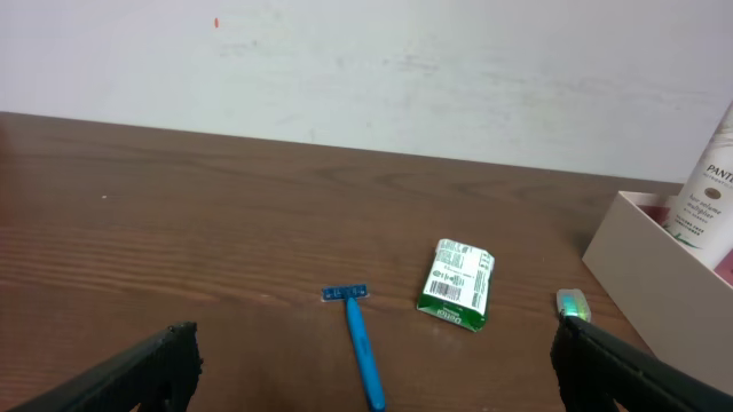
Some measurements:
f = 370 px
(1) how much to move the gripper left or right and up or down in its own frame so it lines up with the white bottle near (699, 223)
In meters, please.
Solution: right 0.272 and down 0.074
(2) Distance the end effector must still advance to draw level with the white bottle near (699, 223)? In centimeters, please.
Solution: 19.7
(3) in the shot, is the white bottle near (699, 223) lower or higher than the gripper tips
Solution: higher
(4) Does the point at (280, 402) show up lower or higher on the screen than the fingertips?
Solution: lower
